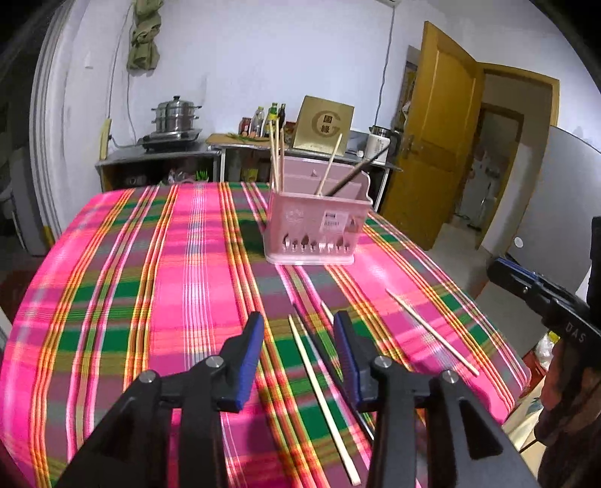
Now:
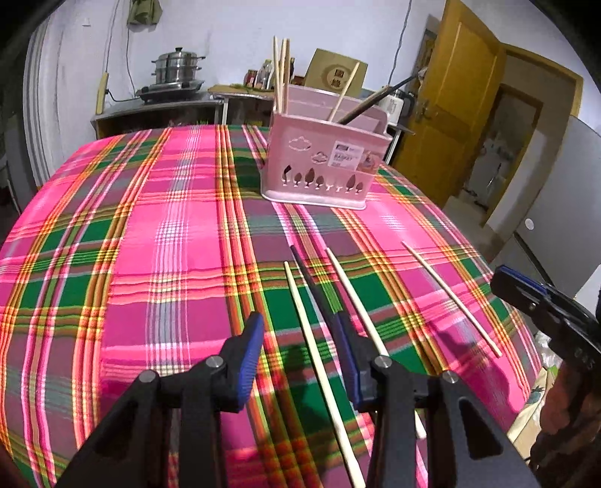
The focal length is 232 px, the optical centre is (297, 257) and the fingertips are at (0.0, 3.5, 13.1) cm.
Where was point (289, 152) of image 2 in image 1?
[286, 223]
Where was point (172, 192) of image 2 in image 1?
[190, 255]
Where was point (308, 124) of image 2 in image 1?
[301, 199]
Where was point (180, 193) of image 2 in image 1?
[196, 256]
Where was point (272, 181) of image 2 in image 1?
[274, 246]
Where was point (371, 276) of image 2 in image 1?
[358, 322]
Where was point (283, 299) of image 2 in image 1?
[289, 345]
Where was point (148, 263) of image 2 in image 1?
[179, 320]
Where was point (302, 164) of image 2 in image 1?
[298, 232]
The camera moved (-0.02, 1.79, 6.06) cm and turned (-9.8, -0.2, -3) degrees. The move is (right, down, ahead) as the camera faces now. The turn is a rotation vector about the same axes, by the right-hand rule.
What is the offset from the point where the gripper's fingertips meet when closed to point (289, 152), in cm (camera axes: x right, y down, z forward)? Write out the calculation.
Same point in image 1: (286, 223)
Lens distortion: too large to triangulate
Depth ≈ 24.0 cm
Right of the camera ≈ -0.9 cm
Down from the camera ≈ -11.8 cm
Offset = (right, down, depth) − fingertips = (-0.9, -11.8, 24.0) − (0.0, 3.5, 13.1) = (-0.9, -15.3, 10.9) cm
Is that point where the fingertips would close? no
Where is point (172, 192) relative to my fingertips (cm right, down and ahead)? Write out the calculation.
Same point in image 1: (190, 255)
Lens distortion: too large to triangulate
Depth ≈ 25.4 cm
Right of the camera ≈ -15.7 cm
Down from the camera ≈ -8.2 cm
Offset = (right, down, depth) − fingertips = (-15.7, -8.2, 25.4) − (0.0, 3.5, 13.1) = (-15.7, -11.7, 12.3) cm
Is that point where the fingertips would close? no
